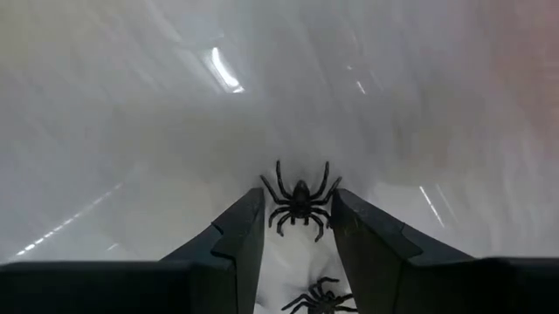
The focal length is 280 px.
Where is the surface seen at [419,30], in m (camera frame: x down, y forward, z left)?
(-0.037, 0.083, -0.041)

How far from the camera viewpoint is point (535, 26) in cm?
8.2

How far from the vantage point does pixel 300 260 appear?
113 millimetres

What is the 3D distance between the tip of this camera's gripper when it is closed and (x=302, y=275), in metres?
0.031

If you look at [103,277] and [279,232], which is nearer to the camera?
[103,277]

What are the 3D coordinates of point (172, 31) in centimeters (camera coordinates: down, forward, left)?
(-3.7, 8.3, 3.1)

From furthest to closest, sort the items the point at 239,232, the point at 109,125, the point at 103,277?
the point at 109,125, the point at 239,232, the point at 103,277

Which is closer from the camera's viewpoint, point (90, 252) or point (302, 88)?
point (302, 88)

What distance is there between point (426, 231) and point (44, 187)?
143mm

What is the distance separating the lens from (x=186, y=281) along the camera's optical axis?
0.034 m

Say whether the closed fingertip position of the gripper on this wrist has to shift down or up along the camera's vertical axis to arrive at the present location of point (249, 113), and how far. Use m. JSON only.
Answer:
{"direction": "up", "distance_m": 0.032}

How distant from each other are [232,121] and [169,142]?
2.3 centimetres

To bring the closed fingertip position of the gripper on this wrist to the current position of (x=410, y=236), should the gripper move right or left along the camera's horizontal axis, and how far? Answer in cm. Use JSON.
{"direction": "right", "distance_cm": 2.2}

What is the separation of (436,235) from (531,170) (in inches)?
1.53

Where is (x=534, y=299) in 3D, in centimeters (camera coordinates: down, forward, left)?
(1.9, 3.7, -3.4)

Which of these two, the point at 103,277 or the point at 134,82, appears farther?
the point at 134,82

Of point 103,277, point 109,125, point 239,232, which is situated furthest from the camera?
point 109,125

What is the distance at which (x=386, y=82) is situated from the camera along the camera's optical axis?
0.088 m

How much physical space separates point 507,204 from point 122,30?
5.61 inches

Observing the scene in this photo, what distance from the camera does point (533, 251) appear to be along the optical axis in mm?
111

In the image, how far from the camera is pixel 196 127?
0.308ft

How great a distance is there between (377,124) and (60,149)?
10.8cm

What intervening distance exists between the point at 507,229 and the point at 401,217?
4.2cm

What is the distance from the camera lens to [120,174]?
3.94 inches

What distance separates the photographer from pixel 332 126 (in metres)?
0.093

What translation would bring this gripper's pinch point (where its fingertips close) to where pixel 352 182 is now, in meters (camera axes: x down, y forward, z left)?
(-0.009, -0.009, -0.016)

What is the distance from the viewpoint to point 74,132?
95 millimetres
